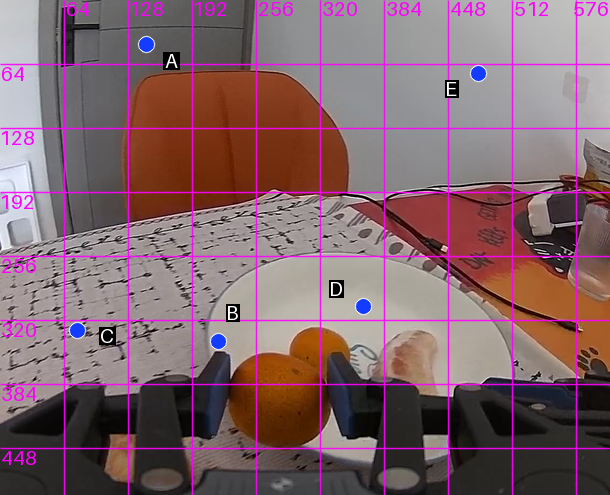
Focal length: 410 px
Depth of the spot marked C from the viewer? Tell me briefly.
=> Seen from the camera, the spot marked C lies at a depth of 26.9cm.
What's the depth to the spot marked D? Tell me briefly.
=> Measured from the camera, the spot marked D is 32.3cm away.
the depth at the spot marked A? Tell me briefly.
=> The spot marked A appears at a camera distance of 135.0cm.
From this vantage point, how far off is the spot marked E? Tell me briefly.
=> From the viewpoint of this photo, the spot marked E is 81.5cm away.
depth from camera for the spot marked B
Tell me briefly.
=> From where the picture was taken, the spot marked B is about 23.9cm away.
